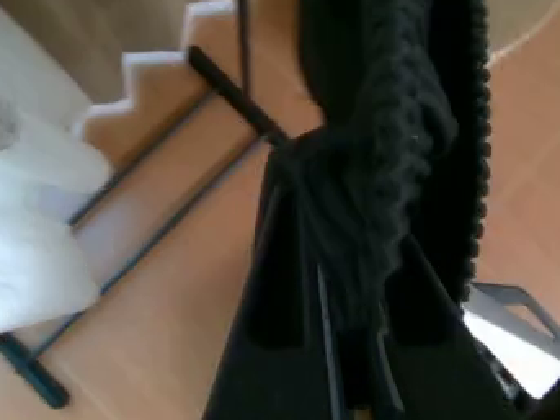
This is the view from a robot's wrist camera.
Q: What depth would a depth sensor at the camera report for the surface at [20, 358] (millimeters)? Tell me briefly.
A: Roughly 1138mm.
Q: In this image, is the surface at [209, 312] over 590mm away from the camera? Return a boolean.
A: true
Q: which one closer to camera, the surface at [110, 87] or the surface at [5, 245]? Tell me briefly.
A: The surface at [5, 245] is the nearer one.
Q: I'd like to know the distance between the surface at [20, 358] and the surface at [5, 245]. Give it in millimeters. Tell me briefly.
A: Best guess: 627mm.
Q: The surface at [224, 22] is how far from the camera (millimeters)? Tell me briefly.
A: 1317mm.
Q: Is the surface at [549, 280] more distant from the camera than 2000mm? Return a boolean.
A: false
Q: Distance of the surface at [209, 147] from the lens (millimeters)? Tell me briefly.
A: Maybe 1247mm.
